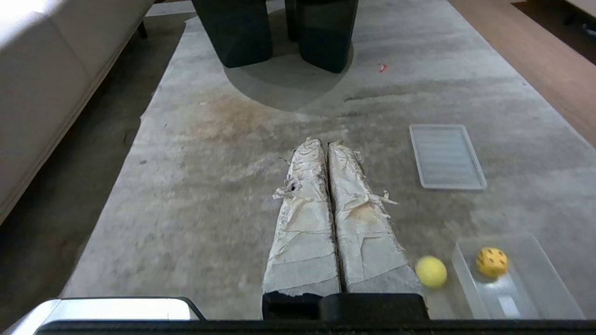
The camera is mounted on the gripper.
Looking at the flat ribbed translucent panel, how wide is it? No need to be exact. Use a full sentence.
From the image, the width of the flat ribbed translucent panel is estimated at 19 centimetres.
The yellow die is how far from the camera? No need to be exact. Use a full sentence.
The estimated depth of the yellow die from the camera is 67 centimetres.
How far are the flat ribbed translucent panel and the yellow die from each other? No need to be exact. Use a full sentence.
Going straight from the flat ribbed translucent panel to the yellow die covers 37 centimetres.
